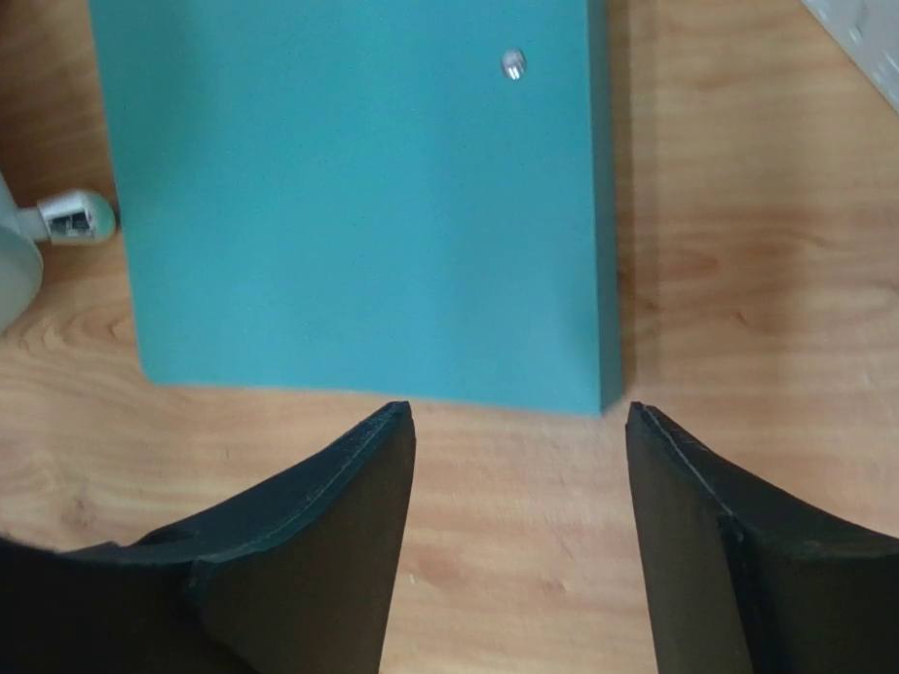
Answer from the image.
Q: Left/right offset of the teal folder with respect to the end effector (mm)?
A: left 56 mm
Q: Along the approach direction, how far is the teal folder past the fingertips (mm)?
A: 109 mm
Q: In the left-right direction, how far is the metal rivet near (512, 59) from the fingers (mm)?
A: left 2 mm
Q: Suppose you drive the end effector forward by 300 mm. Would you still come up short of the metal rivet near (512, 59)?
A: no
